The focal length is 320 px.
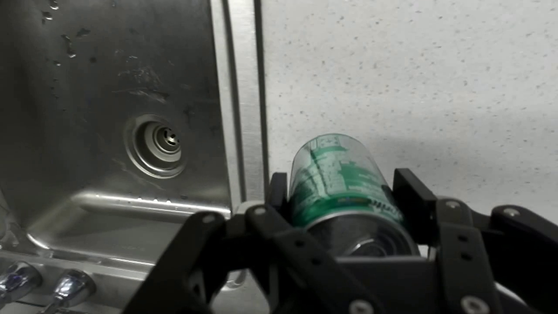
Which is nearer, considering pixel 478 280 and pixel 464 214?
pixel 478 280

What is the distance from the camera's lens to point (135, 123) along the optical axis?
53.3 centimetres

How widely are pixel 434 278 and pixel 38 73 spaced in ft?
2.048

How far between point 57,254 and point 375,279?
59.2cm

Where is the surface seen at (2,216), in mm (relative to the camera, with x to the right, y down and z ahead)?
(-434, 99, 495)

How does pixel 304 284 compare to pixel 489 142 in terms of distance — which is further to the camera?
pixel 489 142

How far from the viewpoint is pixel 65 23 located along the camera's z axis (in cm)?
47.8

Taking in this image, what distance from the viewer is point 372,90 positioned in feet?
0.998

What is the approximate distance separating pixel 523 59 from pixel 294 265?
296 mm

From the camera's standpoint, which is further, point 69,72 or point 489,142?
point 69,72

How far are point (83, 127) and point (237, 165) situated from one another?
346 mm

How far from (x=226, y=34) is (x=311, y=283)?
283 mm

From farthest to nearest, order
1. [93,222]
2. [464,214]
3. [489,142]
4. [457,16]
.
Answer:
[93,222] > [489,142] > [457,16] > [464,214]

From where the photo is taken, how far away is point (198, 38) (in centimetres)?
44.6

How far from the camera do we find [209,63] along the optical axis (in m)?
0.457

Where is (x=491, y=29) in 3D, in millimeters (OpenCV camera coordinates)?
(175, -103, 266)

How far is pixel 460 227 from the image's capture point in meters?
0.100

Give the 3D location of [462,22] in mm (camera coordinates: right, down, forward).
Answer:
(152, -110, 268)

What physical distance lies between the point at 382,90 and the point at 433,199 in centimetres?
19.4

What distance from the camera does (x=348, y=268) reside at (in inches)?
3.60

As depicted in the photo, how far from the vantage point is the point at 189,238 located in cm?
10.6

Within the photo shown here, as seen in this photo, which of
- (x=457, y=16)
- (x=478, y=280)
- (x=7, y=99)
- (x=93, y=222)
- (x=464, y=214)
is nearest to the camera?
(x=478, y=280)

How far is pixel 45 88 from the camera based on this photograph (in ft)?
1.703
